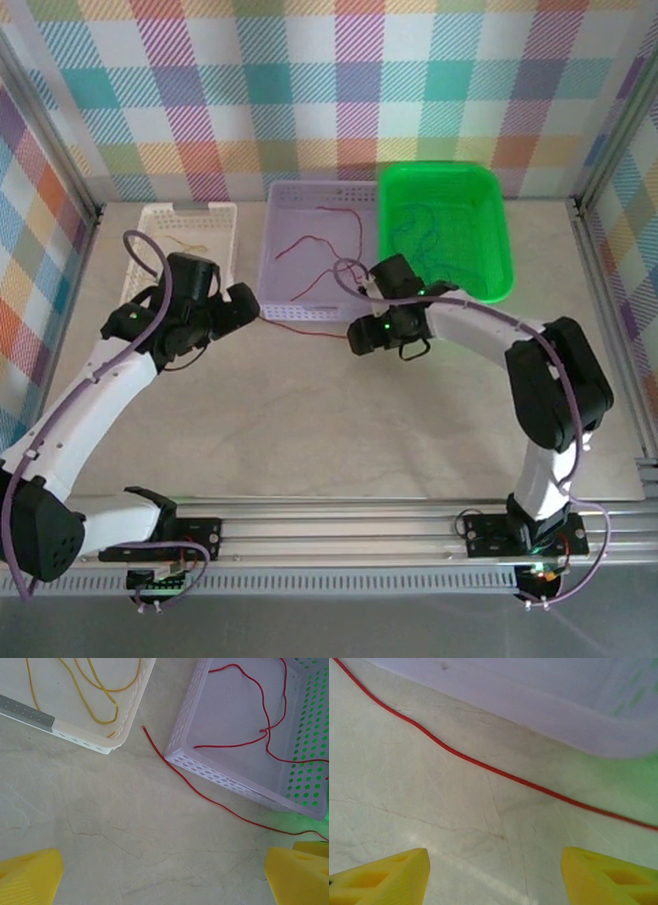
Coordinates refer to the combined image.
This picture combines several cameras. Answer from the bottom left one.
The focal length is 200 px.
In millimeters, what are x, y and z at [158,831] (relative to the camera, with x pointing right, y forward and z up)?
(-4, 287, -70)

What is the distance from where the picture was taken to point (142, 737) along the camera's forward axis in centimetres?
29.4

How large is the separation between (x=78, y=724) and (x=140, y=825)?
0.158 metres

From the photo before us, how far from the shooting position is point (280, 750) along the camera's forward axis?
1.279 ft

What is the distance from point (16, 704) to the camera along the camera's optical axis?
0.168m

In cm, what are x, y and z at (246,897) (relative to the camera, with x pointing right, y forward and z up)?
(14.0, 32.9, -19.0)

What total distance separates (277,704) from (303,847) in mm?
273

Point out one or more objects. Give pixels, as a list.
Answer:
- lilac basket [221,777]

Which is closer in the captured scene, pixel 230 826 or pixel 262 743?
pixel 230 826

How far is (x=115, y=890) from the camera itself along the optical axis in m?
0.258

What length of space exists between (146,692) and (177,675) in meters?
0.065

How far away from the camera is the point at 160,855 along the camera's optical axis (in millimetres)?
284

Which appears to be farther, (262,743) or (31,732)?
(262,743)

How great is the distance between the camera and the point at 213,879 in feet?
1.016

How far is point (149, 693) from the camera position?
1.002ft

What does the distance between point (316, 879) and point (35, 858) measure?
0.330ft

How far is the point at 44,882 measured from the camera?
8.1cm

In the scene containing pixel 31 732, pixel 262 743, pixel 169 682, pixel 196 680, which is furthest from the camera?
pixel 262 743
